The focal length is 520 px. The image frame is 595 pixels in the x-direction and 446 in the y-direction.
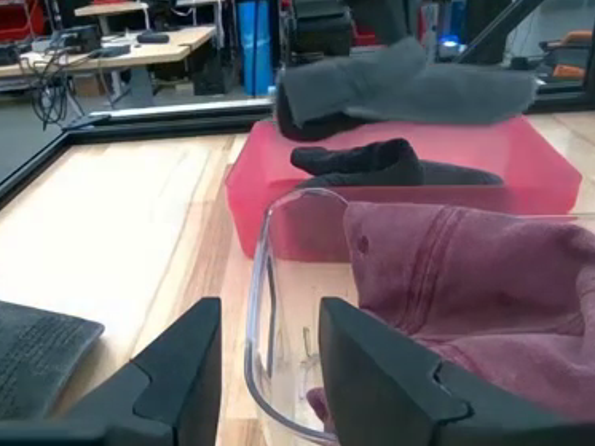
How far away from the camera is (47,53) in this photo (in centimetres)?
210.8

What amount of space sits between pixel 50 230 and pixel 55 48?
196.2cm

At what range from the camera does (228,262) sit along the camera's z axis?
43.8cm

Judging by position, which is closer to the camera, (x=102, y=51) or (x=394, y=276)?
(x=394, y=276)

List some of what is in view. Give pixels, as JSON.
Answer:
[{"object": "cap", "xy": [397, 94]}]

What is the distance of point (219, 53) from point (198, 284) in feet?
9.190

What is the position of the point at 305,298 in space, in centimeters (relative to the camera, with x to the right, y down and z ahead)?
(0.4, 5.5, 37.5)

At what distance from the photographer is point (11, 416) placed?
9.86 inches

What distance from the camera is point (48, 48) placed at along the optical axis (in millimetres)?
2149

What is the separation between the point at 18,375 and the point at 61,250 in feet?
0.698

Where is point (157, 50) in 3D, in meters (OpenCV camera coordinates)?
(-0.577, -0.708, 2.063)

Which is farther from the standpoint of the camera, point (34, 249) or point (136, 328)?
point (34, 249)

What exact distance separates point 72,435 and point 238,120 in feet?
2.462

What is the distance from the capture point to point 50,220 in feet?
1.701

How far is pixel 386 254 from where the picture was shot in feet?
0.889

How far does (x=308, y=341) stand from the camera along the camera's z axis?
339 millimetres

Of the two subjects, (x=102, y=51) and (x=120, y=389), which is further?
(x=102, y=51)

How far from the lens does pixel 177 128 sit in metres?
0.761
